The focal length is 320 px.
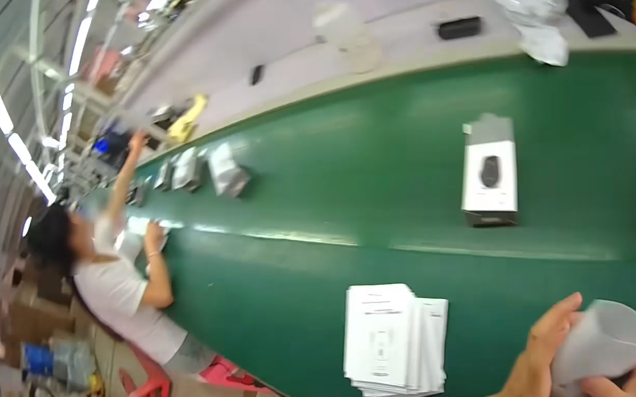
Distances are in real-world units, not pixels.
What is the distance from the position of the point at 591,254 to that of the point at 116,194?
1775mm

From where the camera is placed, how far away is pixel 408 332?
361 mm

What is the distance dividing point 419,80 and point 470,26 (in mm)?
177

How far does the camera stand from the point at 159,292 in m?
0.872

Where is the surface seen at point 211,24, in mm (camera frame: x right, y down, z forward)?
(-445, -689, 1082)

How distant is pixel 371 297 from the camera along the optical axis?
1.383 feet

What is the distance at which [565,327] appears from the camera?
0.541 feet

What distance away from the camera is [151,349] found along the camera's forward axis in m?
1.010

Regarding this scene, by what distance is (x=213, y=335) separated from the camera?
82.7 centimetres

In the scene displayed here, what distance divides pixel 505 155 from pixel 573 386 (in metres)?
0.318

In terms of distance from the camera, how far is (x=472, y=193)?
0.392 metres

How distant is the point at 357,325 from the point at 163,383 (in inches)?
102.19

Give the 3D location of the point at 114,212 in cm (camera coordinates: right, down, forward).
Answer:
(-109.6, 5.6, 144.2)

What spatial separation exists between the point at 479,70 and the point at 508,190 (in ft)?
1.001

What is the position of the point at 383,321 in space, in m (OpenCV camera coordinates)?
(0.084, 0.163, 0.393)

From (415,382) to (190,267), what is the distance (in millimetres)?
769

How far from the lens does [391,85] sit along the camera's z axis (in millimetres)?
703

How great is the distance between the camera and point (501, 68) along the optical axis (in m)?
0.501
